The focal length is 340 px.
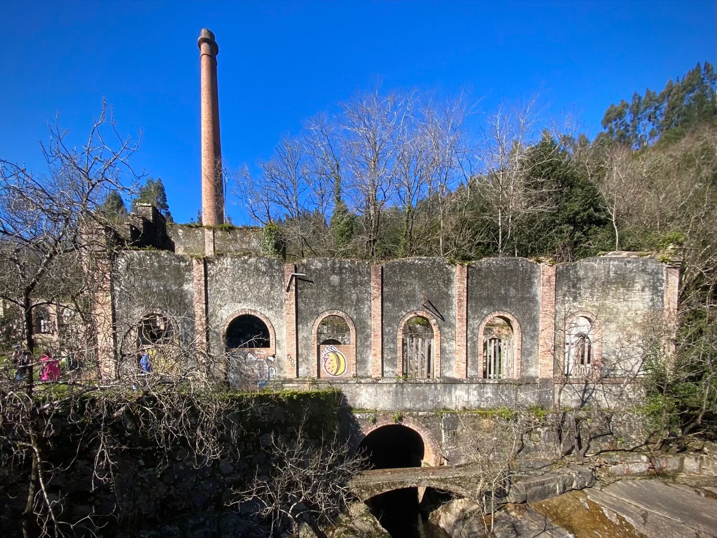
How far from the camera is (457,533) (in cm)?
836

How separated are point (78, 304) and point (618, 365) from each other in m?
13.4

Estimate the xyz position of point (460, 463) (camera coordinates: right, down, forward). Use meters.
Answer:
(2.86, 5.45, 9.64)

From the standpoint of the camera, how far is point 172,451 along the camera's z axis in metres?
6.25

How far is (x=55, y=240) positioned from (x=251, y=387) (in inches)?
265

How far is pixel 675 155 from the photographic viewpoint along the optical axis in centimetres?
1970

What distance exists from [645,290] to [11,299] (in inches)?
556

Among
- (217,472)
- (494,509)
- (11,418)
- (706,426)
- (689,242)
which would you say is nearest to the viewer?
(11,418)

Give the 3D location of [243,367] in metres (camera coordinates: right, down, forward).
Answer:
(-3.35, 2.85, 9.98)

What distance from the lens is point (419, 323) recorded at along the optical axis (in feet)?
37.1

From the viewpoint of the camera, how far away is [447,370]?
10555mm

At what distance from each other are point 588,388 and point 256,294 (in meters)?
10.5

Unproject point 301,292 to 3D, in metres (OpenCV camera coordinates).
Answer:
(-1.75, 0.72, 10.53)

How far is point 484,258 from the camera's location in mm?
10523

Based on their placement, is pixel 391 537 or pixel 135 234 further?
pixel 135 234

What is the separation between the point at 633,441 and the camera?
10094 mm

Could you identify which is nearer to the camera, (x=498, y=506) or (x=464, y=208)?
(x=498, y=506)

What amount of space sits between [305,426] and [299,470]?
3.23 ft

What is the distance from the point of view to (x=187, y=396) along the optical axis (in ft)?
16.7

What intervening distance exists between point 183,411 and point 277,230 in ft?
38.5

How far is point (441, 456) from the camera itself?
9.80 meters

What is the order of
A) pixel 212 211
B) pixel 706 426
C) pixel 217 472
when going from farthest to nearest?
pixel 212 211 > pixel 706 426 > pixel 217 472

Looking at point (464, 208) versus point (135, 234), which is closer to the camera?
point (135, 234)
